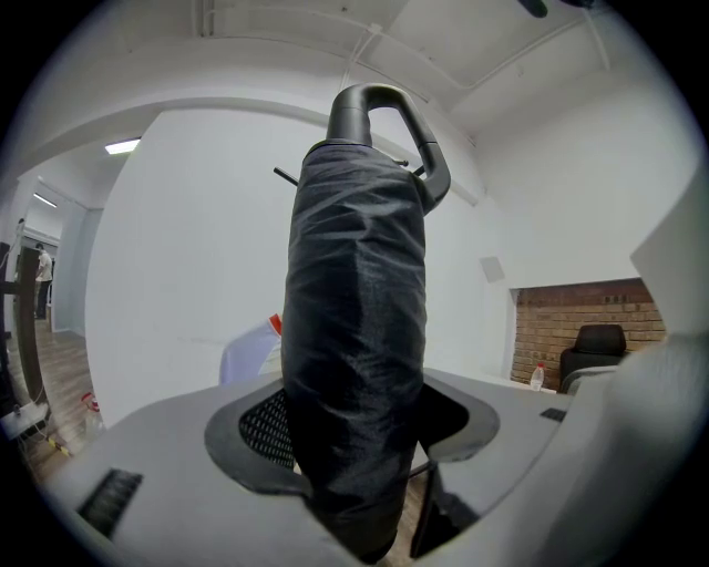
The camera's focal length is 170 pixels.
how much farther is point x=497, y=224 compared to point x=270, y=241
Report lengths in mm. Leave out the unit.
562
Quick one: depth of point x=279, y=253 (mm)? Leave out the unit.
598
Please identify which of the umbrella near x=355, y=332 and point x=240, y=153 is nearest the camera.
umbrella near x=355, y=332
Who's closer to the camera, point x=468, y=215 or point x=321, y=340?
point x=321, y=340
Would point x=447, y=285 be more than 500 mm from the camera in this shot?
yes
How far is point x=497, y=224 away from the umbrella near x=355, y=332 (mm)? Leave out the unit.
1733
